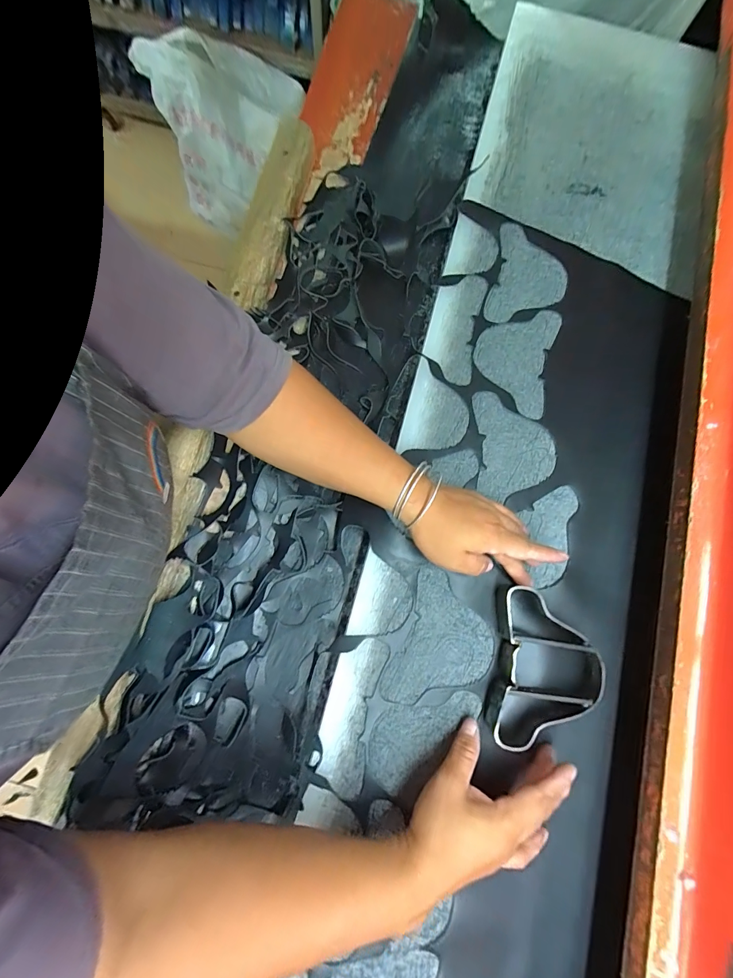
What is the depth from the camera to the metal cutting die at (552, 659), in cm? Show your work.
Edge pixels: (520, 586), (520, 754)
Real span across the view ≈ 16.1 cm
Span in pixels = 754 - 586 = 168 px
Focal length ≈ 380 px
Depth = focal length · real span / span in pixels = 380 · 16.1 / 168 = 36.4 cm
